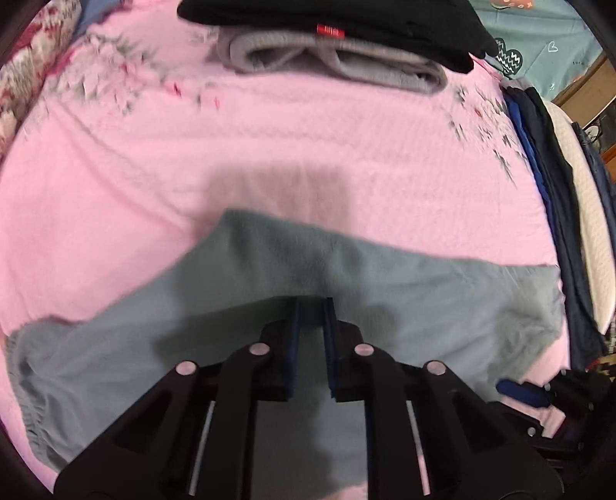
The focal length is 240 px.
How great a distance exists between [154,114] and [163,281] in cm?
13.3

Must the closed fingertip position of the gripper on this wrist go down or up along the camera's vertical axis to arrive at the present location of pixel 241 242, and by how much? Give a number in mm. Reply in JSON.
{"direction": "up", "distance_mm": 37}

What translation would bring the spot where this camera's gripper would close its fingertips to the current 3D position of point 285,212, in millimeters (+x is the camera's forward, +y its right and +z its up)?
(9, -12, 55)

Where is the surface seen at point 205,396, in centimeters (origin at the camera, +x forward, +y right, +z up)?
(6.3, -3.5, -5.1)

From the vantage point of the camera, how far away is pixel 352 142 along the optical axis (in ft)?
0.552

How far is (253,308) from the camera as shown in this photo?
117 mm

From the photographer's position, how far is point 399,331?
5.29 inches

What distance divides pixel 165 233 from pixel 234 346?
7.6 centimetres

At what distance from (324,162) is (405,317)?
11.8 centimetres

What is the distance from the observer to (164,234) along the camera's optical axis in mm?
122

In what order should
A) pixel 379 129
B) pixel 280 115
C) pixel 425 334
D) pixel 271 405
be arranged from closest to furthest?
pixel 271 405 < pixel 425 334 < pixel 280 115 < pixel 379 129

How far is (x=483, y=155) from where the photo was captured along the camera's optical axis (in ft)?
0.724

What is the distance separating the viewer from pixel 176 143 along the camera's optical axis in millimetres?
136

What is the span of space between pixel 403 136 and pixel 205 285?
19.7 centimetres

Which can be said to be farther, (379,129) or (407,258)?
(379,129)

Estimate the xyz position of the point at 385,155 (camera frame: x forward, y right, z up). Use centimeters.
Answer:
(17.3, 6.3, 7.2)

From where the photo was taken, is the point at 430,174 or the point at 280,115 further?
the point at 430,174

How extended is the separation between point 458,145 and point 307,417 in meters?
0.286

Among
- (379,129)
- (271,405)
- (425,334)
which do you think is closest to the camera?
(271,405)

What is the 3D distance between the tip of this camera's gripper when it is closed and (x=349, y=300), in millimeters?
25

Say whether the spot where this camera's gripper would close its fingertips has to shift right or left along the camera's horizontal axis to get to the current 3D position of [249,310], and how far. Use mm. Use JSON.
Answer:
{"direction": "left", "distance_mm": 29}

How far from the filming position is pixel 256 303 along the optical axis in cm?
11.8

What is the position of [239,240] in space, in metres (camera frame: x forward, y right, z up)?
(0.121, -0.035, 0.003)

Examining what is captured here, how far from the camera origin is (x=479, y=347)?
146 mm

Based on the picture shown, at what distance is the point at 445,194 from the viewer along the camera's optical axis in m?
0.180

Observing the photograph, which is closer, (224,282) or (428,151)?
(224,282)
